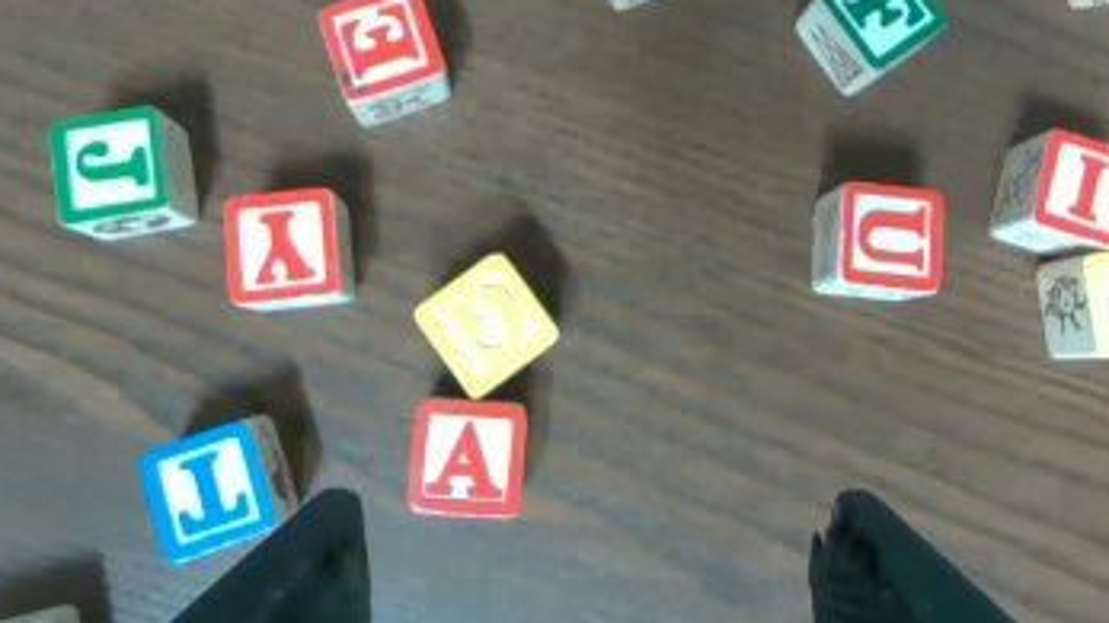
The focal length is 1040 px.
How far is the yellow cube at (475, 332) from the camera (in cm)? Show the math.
True size ≈ 3.0 cm
Endpoints: (443, 356), (531, 293)
Apparent size = sqrt((531 - 443)^2 + (356 - 293)^2) = 108 px
Distance = focal length * true size / apparent size = 1040 * 3.0 / 108 = 28.9 cm
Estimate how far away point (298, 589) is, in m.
0.074
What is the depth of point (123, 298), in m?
0.311
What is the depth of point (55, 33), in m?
0.324
